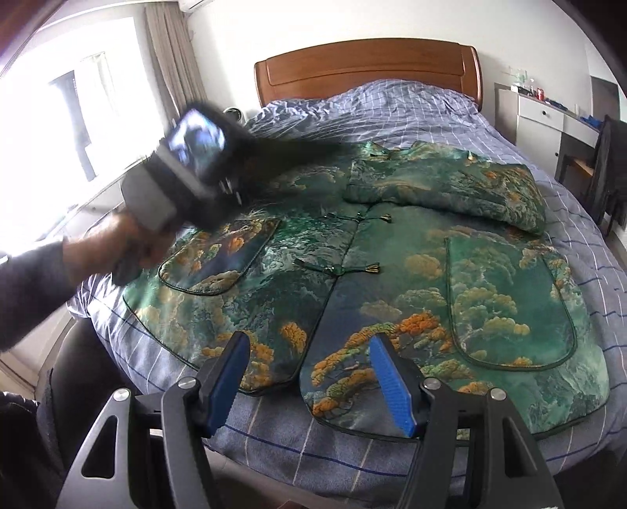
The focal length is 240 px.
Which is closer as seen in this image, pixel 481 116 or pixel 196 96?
pixel 481 116

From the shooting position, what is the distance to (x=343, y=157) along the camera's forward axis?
19.48 inches

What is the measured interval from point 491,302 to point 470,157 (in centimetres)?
38.3

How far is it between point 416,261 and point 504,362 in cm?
11.7

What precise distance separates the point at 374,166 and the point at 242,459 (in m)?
0.44

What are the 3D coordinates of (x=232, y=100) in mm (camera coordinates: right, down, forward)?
(-772, -1724, 1886)

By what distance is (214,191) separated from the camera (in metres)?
0.18

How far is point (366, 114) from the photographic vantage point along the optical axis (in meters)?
1.09

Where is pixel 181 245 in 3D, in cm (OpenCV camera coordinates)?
(-18.8, -3.7, 31.9)

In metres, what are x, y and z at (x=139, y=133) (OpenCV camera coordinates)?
(-1.871, -1.521, 1.834)

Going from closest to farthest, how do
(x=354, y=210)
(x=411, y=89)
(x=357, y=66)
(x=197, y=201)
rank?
(x=197, y=201), (x=354, y=210), (x=411, y=89), (x=357, y=66)

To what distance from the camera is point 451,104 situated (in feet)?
3.05

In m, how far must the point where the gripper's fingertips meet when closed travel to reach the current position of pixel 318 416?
0.06

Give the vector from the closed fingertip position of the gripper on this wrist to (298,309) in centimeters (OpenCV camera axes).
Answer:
(-1.0, -0.5, 6.5)

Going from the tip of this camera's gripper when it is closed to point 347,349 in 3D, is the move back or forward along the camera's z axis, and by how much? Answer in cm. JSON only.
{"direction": "forward", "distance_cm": 3.1}

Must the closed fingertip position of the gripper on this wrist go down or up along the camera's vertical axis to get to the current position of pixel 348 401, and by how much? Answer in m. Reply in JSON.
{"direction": "down", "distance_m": 0.048}

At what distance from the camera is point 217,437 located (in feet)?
0.57

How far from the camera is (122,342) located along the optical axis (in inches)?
9.90

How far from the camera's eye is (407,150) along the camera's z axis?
0.47m

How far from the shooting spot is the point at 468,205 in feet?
0.85

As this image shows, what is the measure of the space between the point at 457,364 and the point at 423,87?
1.66m

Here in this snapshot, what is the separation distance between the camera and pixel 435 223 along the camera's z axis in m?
0.24

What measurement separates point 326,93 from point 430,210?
1764mm

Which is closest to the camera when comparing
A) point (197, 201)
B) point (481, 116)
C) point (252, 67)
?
point (197, 201)

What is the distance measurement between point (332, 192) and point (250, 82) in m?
2.20

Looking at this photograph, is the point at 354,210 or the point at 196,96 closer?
the point at 354,210
